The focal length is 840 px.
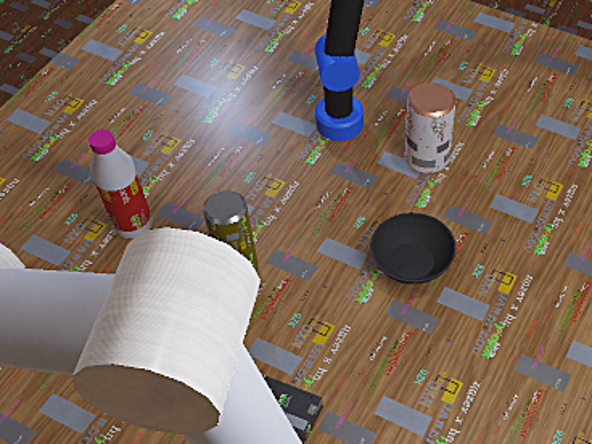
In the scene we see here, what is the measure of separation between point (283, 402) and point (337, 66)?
1.528 ft

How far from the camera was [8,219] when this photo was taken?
4.025 feet

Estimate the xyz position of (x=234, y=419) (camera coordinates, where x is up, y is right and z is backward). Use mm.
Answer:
(-130, -41, -559)

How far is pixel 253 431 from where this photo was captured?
582 millimetres

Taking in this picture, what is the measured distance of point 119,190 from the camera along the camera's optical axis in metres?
1.114

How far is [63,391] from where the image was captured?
3.450 feet

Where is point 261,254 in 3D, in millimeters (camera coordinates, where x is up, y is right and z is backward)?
(-45, -46, -1157)

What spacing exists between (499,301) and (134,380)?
69.8cm

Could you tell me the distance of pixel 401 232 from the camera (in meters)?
1.145

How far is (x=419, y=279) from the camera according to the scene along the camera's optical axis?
1.106m

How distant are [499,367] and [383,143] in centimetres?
40.4

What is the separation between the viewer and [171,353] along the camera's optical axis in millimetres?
476

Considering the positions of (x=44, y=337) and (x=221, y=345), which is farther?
(x=44, y=337)

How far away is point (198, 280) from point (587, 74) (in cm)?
101.5

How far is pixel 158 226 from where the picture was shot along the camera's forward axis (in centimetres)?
120.1

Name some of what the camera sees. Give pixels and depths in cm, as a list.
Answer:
- bowl [412, 248]: 114.0 cm
- can [230, 222]: 102.8 cm
